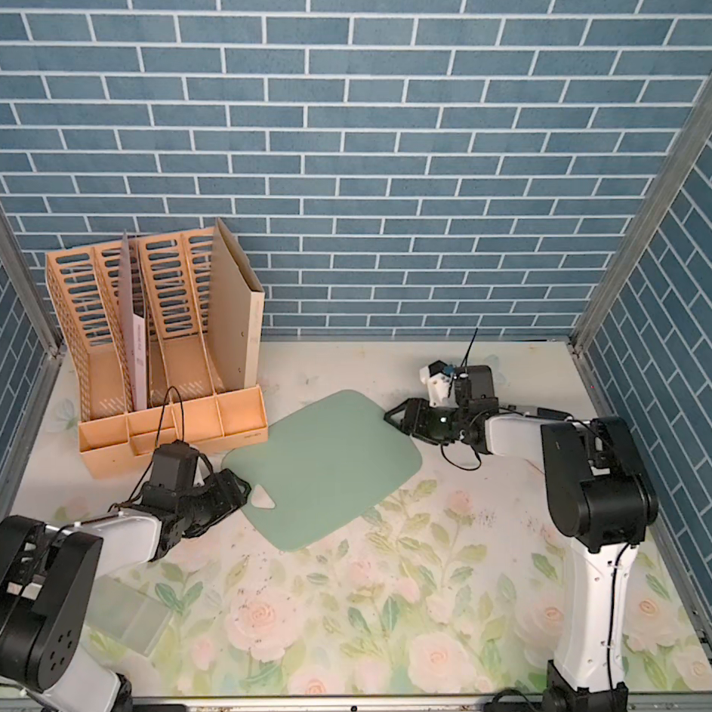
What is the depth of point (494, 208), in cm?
102.8
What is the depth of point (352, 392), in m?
1.143
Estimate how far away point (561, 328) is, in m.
1.264
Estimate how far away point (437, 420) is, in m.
0.958
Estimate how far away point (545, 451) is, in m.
0.626
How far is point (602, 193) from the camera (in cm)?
101.1
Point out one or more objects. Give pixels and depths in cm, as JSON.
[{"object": "white papers in organizer", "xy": [134, 334], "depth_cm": 87.2}]
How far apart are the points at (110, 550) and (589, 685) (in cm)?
56.6
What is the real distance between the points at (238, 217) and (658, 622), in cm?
96.7
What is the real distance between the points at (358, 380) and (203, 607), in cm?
54.6
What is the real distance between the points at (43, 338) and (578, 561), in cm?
111.7
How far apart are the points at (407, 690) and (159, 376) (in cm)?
67.3
